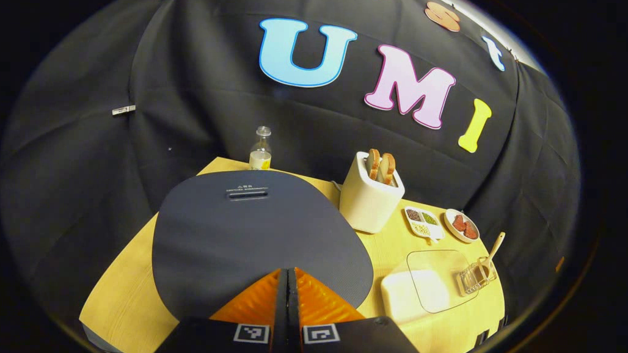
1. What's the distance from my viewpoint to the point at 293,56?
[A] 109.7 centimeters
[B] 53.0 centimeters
[B]
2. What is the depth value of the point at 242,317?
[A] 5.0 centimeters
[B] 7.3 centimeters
[B]
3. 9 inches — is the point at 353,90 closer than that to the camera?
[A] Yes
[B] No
[B]
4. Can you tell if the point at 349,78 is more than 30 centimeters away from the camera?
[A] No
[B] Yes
[B]
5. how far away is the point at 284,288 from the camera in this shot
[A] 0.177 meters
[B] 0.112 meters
[B]
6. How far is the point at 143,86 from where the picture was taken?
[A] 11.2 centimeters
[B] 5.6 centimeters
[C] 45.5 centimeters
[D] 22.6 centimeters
[C]
